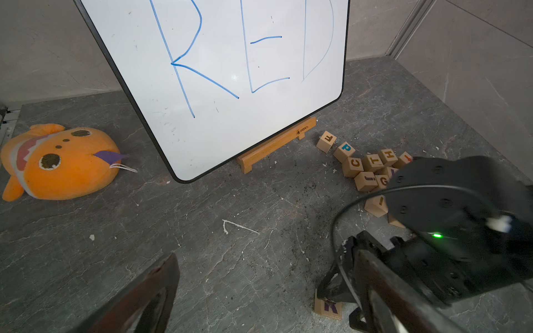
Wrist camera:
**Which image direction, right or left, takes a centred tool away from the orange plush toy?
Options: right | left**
right

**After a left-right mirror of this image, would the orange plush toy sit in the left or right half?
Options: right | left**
right

